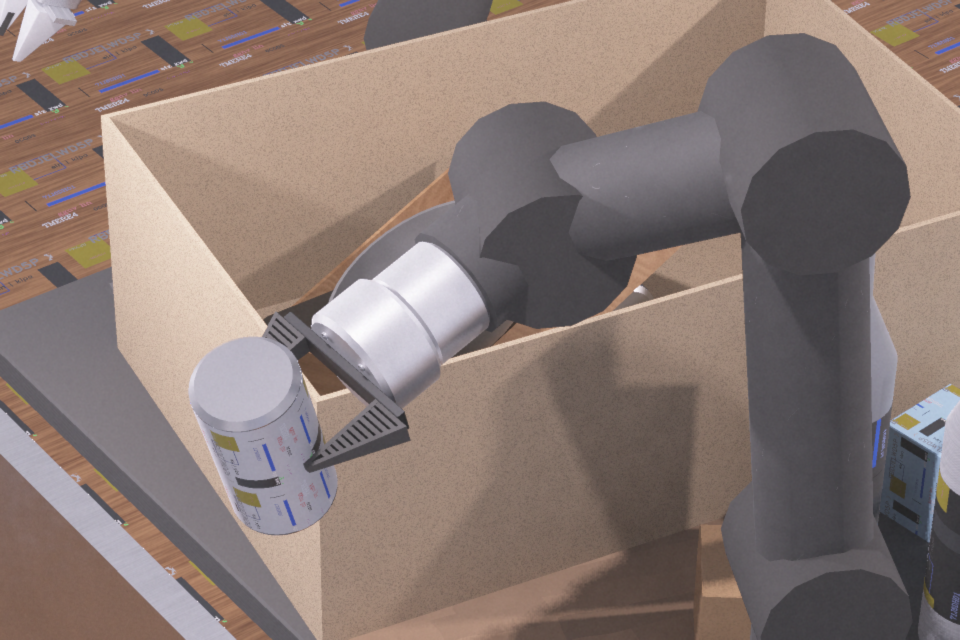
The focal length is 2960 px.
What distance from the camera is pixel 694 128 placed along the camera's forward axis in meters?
1.704

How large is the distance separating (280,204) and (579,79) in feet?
0.905

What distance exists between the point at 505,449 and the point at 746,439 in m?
0.211

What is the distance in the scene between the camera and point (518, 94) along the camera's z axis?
95.73 inches

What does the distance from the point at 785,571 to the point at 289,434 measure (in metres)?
0.339

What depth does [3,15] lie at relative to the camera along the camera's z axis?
258.5cm

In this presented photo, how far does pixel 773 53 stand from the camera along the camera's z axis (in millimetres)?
1689

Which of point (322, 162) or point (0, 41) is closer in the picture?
point (322, 162)

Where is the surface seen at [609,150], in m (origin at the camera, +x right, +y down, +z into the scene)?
(0.076, -0.100, 1.741)

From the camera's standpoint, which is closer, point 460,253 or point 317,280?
point 460,253

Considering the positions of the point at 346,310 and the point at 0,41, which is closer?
the point at 346,310

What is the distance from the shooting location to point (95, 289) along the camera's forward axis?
2452 mm

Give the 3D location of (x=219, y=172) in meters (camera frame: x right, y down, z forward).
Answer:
(-0.206, -0.116, 2.333)

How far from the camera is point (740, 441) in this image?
218.5 cm

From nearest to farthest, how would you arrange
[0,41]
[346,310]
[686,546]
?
[346,310]
[686,546]
[0,41]

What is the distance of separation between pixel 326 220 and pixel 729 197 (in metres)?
0.776

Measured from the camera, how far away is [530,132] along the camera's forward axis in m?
1.797

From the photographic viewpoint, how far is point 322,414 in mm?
1978

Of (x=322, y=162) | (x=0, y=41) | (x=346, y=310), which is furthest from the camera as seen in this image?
(x=0, y=41)

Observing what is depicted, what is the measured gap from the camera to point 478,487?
2084mm

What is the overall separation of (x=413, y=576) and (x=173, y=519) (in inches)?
8.55

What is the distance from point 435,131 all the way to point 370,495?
18.29 inches

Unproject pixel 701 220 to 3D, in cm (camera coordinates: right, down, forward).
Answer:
(12.8, -5.7, 170.7)
